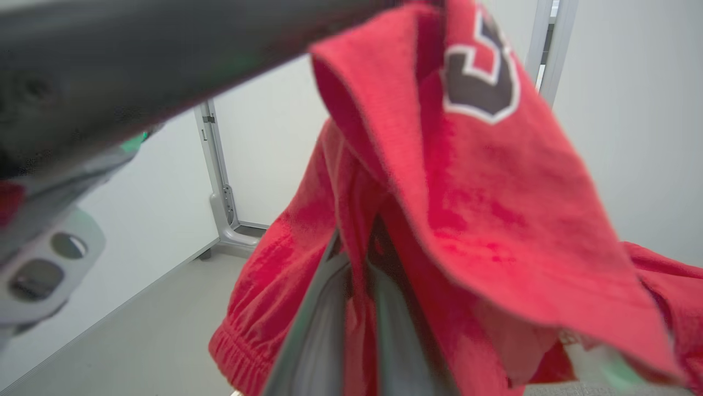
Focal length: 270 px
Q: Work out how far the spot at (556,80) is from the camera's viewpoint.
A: The depth is 64.0 centimeters.
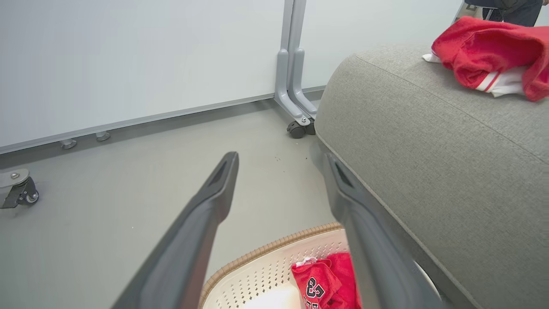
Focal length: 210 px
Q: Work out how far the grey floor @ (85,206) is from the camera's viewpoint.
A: The depth is 47.7 centimeters.
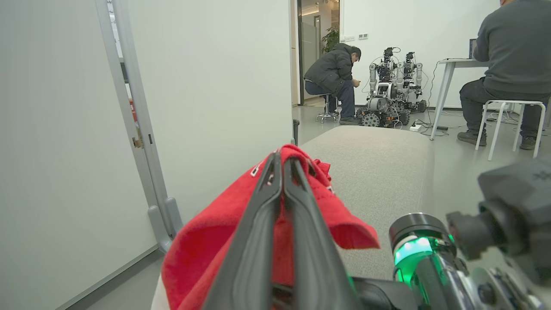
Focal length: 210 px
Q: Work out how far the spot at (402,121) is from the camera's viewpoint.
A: The depth is 281.1 centimeters.
